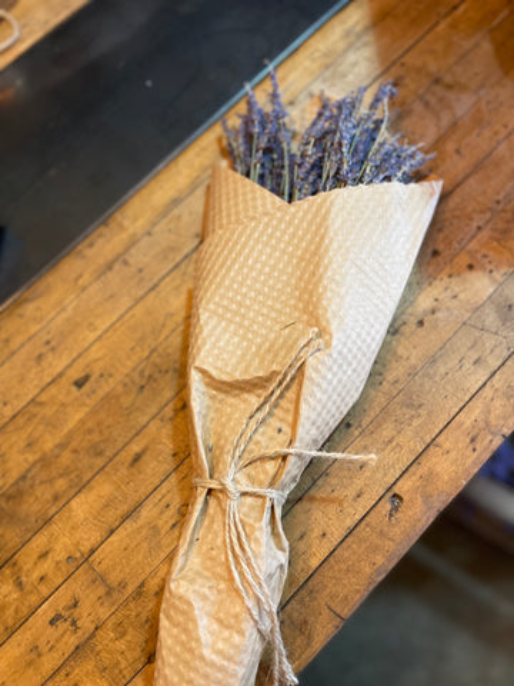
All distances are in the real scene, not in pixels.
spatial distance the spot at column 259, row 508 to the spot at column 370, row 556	7.8 cm
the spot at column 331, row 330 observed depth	56.7 cm
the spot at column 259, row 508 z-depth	56.5 cm
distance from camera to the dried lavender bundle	63.7 cm
